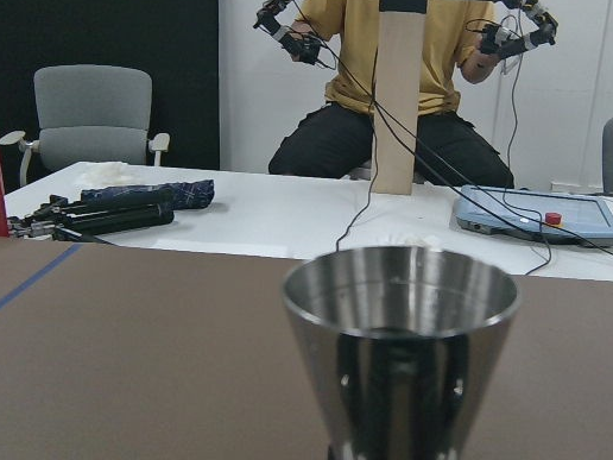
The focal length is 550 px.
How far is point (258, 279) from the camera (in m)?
0.59
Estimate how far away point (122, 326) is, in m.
0.50
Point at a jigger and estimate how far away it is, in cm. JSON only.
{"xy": [400, 326], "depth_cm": 13.3}
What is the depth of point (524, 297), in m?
0.59
